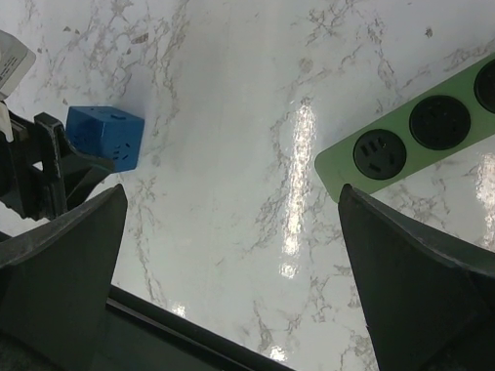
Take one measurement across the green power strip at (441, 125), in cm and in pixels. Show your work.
Actual size ≈ 4.5 cm
Endpoints: (424, 93), (457, 152)
Size in pixels = √((457 − 424)² + (152 − 93)²) = 68 px
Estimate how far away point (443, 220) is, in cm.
28.4
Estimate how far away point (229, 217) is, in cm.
37.9
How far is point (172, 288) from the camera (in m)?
0.424
